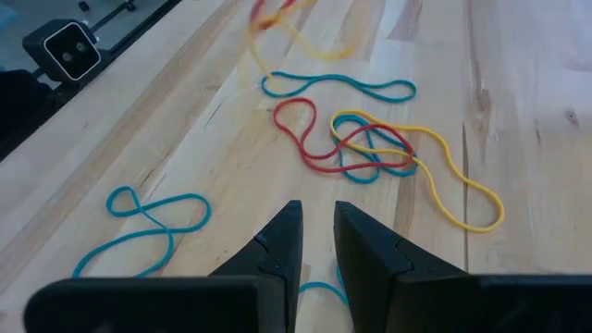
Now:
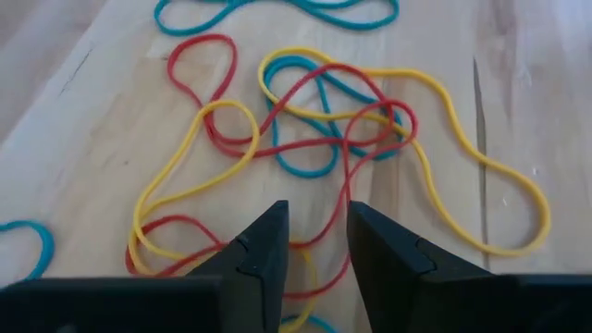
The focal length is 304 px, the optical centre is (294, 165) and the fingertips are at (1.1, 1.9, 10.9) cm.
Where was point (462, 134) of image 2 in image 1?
[454, 166]
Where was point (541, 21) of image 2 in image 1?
[506, 104]
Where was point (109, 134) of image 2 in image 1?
[238, 150]
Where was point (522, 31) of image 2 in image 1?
[494, 109]
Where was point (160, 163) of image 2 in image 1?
[270, 170]
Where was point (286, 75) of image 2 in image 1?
[346, 125]
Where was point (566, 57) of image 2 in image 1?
[520, 127]
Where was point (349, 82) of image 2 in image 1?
[385, 132]
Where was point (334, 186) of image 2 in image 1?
[377, 189]
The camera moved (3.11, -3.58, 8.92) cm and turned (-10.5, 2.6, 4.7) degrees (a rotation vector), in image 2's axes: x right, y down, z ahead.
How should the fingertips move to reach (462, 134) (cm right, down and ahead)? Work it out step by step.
In image 1: (454, 166)
Lens distortion: small
Corrected for the turn = (454, 166) rotated by (10.5, -2.6, -4.7) degrees = (437, 98)
Shift in y = 98 - 134 = -36 px
Pixels from centre = 98 - 165 = -67 px
Depth = (focal length * move down - pixels from centre * move ahead) / shift = (304 * (-3.58) - (-67) * 8.92) / (-36) = (-1088.32 - (-597.64)) / (-36) = -490.68 / (-36) = 13.6 cm
Right of the camera = (x - centre x) * depth / focal length = (462 - 294) * 13.6 / 304 = 7.5 cm
Down from the camera = (y - centre y) * depth / focal length = (134 - 165) * 13.6 / 304 = -1.4 cm
From the fingertips = (right, down, depth) - fingertips = (7.5, -1.4, 13.6) - (1.1, 1.9, 10.9) = (6.4, -3.3, 2.7) cm
Between the fingers? no
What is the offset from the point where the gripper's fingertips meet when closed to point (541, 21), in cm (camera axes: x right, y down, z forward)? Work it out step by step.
In image 1: (506, 104)
Lens distortion: small
Corrected for the turn = (506, 104) rotated by (10.5, -2.6, -4.7) degrees = (490, 28)
Shift in x = 490 - 541 = -51 px
Pixels from centre = 490 - 294 = 196 px
Depth = (focal length * move right - pixels from centre * move ahead) / shift = (304 * 3.11 - 196 * 8.92) / (-51) = (945.44 - 1748.32) / (-51) = -802.88 / (-51) = 15.7 cm
Right of the camera: about 13.0 cm
Down from the camera: about -7.6 cm
From the fingertips = (right, down, depth) - fingertips = (13.0, -7.6, 15.7) - (1.1, 1.9, 10.9) = (11.9, -9.5, 4.8) cm
Between the fingers? no
